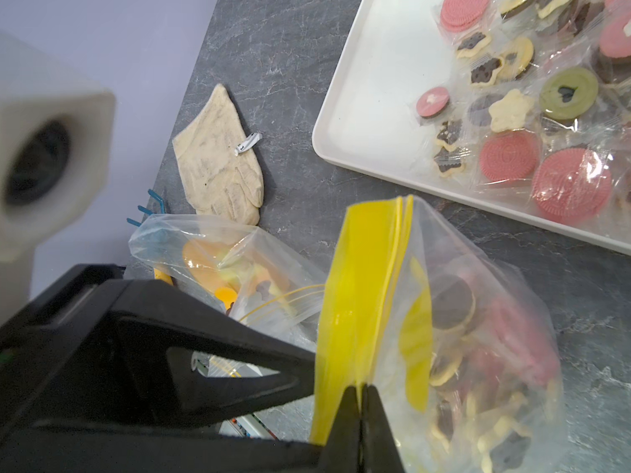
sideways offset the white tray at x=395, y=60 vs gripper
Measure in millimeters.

right 38 millimetres

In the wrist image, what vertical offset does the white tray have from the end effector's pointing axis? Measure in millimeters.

up 118 millimetres

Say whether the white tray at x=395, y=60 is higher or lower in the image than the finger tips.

higher

